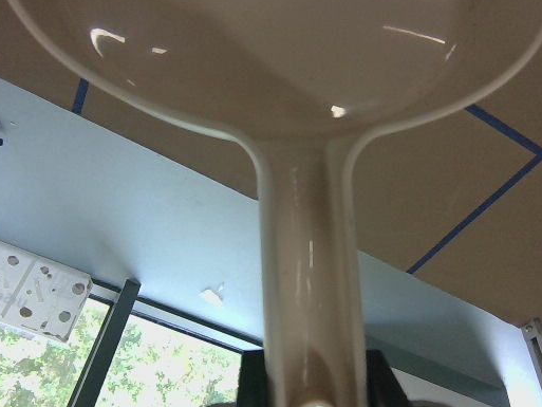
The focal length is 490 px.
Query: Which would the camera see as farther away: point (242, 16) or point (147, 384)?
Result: point (147, 384)
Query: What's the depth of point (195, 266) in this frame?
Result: about 180 cm
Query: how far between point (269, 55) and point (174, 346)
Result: about 203 cm
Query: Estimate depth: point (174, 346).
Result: about 208 cm
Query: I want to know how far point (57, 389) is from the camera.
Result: about 189 cm
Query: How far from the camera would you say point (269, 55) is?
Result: about 22 cm
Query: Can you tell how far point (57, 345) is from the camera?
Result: about 187 cm
